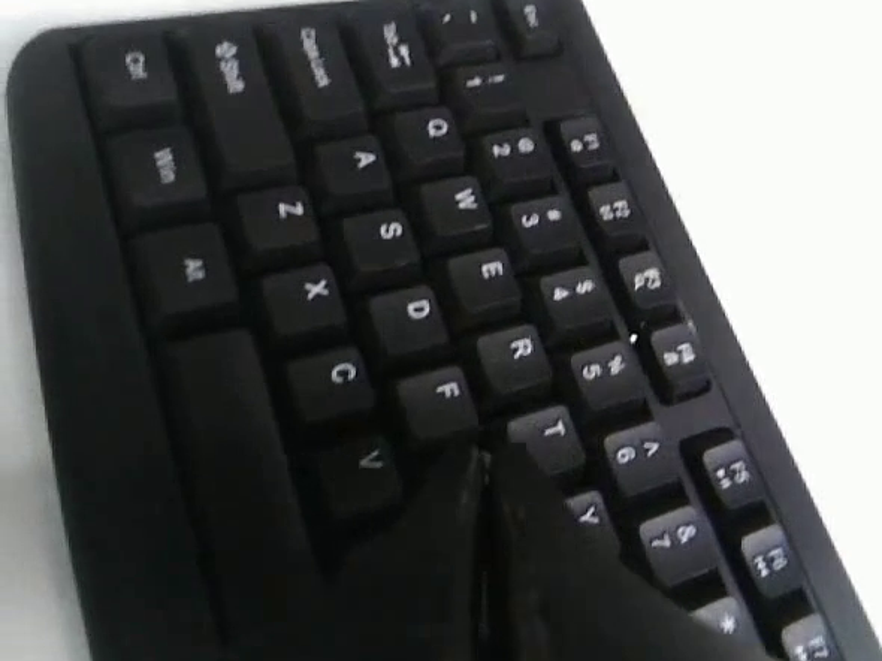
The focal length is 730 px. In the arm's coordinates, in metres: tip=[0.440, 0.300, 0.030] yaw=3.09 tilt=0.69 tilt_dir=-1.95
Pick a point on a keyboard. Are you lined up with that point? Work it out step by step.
Keyboard: at (350, 240)
Going straight down, the gripper lands at: (450, 538)
Offset right in the picture ≈ -0.023 m
Offset up in the picture ≈ 0.061 m
Picture right, in the arm's axes = (cos(yaw), sin(yaw)) = (cos(3.09), sin(3.09)) = (-0.999, 0.052)
Picture up, in the arm's axes = (-sin(yaw), cos(yaw)) = (-0.052, -0.999)
Move = offset right × picture right + offset up × picture up = -0.023 × (-0.999, 0.052) + 0.061 × (-0.052, -0.999) = (0.020, -0.062) m
New position = tip + move = (0.440, 0.300) + (0.020, -0.062) = (0.460, 0.238) m
Distance to move = √(0.020² + (-0.062)²) = 0.065 m
Lined up (within 0.02 m)? 0.065 ≥ 0.02, so no
